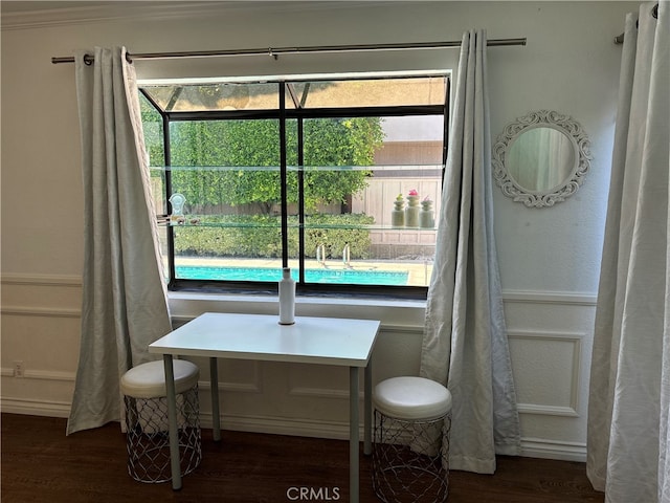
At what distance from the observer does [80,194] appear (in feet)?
8.77

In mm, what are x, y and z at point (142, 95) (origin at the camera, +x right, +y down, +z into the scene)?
(-1135, -918, 2729)

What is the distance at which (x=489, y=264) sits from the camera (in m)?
2.23

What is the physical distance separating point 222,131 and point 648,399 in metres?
2.49

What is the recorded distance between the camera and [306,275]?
9.07 feet

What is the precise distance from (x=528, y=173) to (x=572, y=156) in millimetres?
213

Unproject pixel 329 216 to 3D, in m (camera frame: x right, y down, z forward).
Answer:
(-0.03, -0.21, 2.72)

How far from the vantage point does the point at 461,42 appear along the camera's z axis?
2195 millimetres

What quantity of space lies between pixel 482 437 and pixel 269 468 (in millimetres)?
1063

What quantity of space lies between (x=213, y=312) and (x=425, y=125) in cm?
159

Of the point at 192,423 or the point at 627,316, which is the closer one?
the point at 627,316

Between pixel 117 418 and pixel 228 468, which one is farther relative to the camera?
pixel 117 418

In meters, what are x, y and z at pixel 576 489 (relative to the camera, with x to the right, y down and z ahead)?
(1.13, 1.11, 2.16)

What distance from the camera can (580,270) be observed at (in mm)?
2287

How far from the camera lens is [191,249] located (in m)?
2.92

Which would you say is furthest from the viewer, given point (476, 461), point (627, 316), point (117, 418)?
point (117, 418)

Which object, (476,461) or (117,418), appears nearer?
(476,461)

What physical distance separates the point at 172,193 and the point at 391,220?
4.50ft

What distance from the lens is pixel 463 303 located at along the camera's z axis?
2.21 metres

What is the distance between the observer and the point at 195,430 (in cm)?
251

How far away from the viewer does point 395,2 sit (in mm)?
2312

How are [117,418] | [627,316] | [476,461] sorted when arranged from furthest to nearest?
[117,418], [476,461], [627,316]

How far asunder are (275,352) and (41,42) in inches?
88.6
